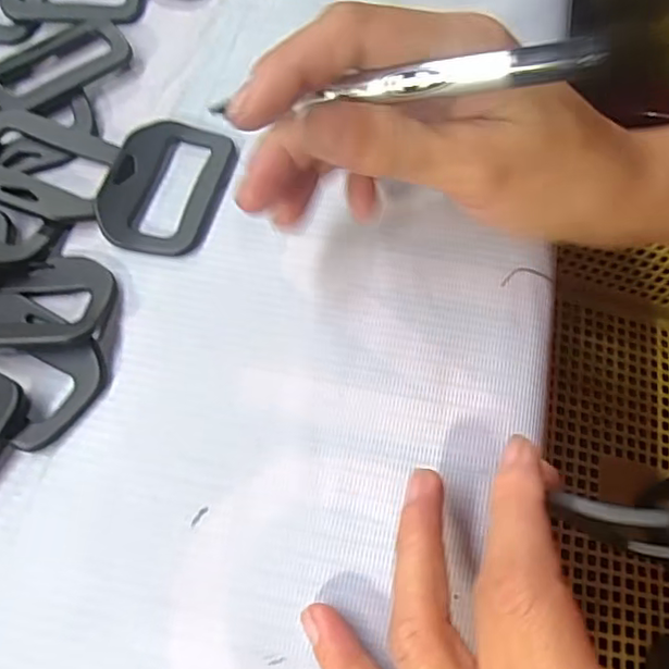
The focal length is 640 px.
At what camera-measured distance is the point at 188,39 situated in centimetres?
30.0

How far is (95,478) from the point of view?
21.7 cm

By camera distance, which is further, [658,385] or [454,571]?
[658,385]

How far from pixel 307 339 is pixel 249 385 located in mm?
26

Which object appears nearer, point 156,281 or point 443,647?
point 443,647

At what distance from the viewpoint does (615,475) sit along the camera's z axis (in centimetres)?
35.0

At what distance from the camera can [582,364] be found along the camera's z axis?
368 millimetres

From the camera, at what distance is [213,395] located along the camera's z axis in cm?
22.6

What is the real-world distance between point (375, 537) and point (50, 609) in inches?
3.84

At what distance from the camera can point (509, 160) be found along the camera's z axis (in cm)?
18.0

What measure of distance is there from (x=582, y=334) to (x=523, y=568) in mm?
263

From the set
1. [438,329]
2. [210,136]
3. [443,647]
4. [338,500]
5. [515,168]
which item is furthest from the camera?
[210,136]

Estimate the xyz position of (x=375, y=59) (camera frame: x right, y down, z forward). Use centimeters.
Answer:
(1.2, -7.8, 17.7)

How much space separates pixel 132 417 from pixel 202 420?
0.024 meters

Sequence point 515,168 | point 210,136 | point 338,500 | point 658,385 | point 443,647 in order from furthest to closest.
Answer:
point 658,385, point 210,136, point 338,500, point 515,168, point 443,647

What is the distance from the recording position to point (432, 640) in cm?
15.8

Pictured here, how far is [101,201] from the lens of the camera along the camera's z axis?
25.3cm

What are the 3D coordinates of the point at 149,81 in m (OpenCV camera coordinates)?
(-0.081, -0.112, 0.288)

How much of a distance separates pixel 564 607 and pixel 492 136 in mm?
124

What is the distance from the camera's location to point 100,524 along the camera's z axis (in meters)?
0.210

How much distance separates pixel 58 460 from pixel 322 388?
88mm

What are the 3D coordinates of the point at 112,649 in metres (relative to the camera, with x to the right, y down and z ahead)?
(-0.063, 0.090, 0.194)

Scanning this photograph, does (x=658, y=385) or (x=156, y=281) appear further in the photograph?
(x=658, y=385)
